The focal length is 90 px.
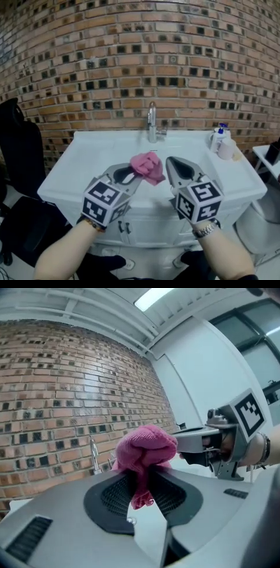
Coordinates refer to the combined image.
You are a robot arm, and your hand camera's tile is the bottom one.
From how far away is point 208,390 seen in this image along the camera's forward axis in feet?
3.428

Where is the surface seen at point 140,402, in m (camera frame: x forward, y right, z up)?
(0.934, 0.010, 0.278)

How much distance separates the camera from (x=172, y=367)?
1.352 m

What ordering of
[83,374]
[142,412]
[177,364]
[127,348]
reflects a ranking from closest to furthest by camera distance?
[83,374] → [142,412] → [127,348] → [177,364]

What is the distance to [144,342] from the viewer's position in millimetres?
1497

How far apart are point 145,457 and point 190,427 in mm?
1451

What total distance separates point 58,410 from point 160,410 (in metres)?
1.108

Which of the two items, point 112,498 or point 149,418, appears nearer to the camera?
point 112,498

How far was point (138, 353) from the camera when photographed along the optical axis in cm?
138.0

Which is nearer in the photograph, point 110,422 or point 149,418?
point 110,422

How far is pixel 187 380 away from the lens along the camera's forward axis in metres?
1.230

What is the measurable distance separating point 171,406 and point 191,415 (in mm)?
392

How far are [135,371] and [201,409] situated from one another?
1.122 meters

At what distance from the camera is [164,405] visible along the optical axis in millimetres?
1317

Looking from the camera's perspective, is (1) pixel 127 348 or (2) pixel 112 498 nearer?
(2) pixel 112 498

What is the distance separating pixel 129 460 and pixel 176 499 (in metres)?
0.061

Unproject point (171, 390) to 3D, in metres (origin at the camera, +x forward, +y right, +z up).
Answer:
(1.458, 0.565, 0.677)

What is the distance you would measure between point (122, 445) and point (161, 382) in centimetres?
178.3

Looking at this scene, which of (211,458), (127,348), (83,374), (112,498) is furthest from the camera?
(127,348)

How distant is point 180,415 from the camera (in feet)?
4.591

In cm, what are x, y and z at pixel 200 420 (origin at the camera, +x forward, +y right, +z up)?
(118.1, 92.7, 11.2)

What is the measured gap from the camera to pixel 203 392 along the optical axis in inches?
43.30

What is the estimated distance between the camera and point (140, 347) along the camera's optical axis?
1598 millimetres
